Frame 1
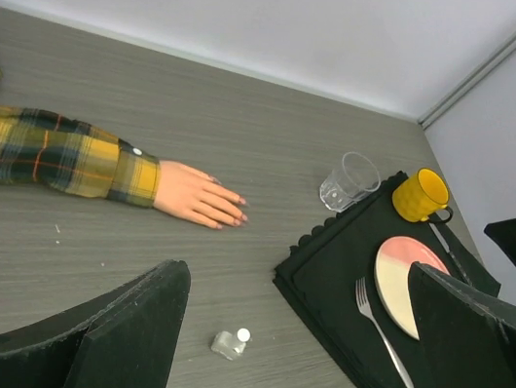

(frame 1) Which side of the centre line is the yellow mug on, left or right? right
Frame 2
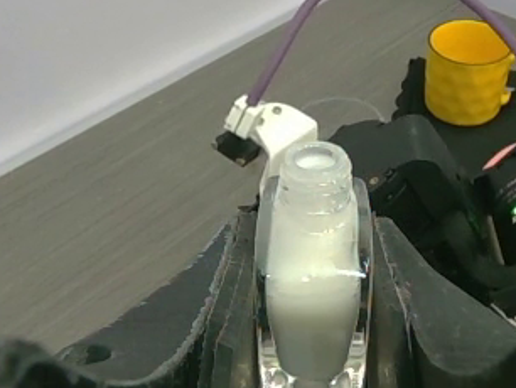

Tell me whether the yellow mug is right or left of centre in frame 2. right
